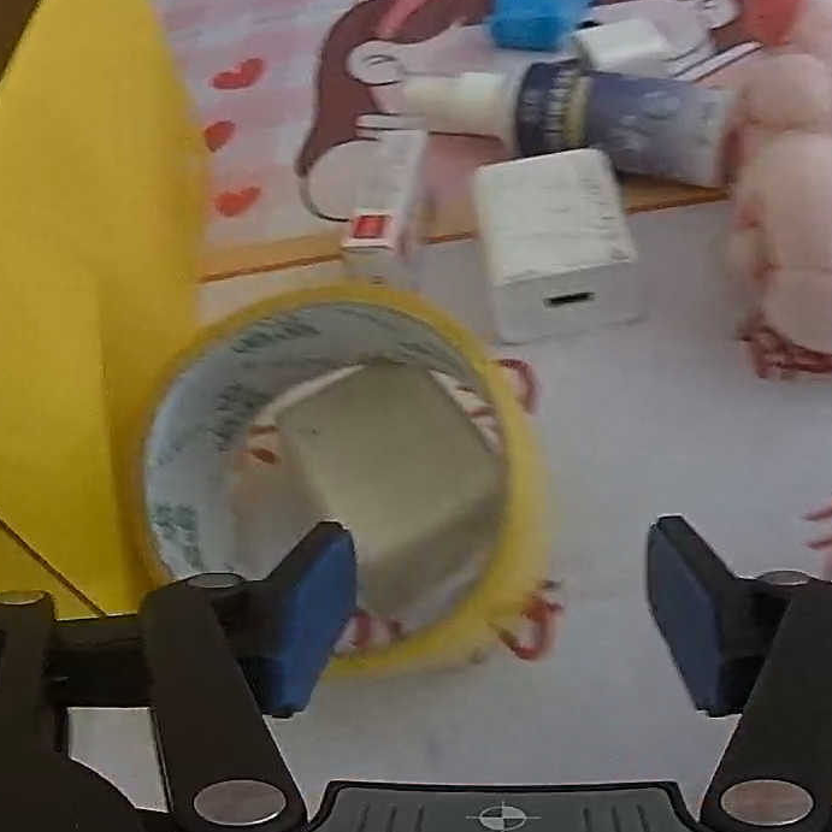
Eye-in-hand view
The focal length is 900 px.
(1) If the wrist camera rolled 180 degrees about its lens axis, on which side of the yellow tape roll at (347, 474) would the white charger at (559, 243) appear, left or right?
a: right
b: left
Solution: b
(2) In the camera image, which way should you not move to go from the white charger at (559, 243) toward the yellow tape roll at (347, 474), right or left?
a: right
b: left
Solution: a
(3) If air were blown at the spray bottle at (601, 119) from the photo's middle outward, which way would the spray bottle at (601, 119) be pushed, left or right?
a: right
b: left
Solution: a
